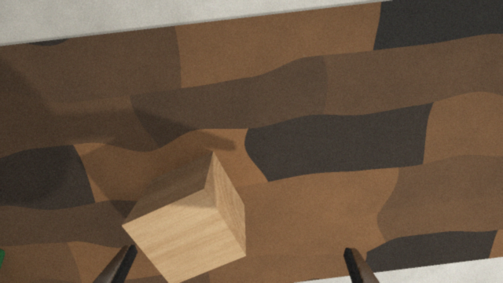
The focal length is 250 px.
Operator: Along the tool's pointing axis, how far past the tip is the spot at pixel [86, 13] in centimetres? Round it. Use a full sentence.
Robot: Moving straight along its axis, the tool tip reaches the level of the spot at pixel [86, 13] after 9 centimetres.
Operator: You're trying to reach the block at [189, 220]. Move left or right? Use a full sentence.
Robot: From the hand's current position, the block at [189, 220] is to the left.
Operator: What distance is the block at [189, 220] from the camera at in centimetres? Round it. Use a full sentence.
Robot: From where the picture was taken, the block at [189, 220] is about 14 centimetres away.
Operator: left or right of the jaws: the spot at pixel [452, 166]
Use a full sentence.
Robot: Relative to the end effector, the spot at pixel [452, 166] falls on the right.
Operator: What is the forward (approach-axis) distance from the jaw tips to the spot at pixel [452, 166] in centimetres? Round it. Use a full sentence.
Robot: The remaining forward travel before the fingers are even with the spot at pixel [452, 166] is 8 centimetres.
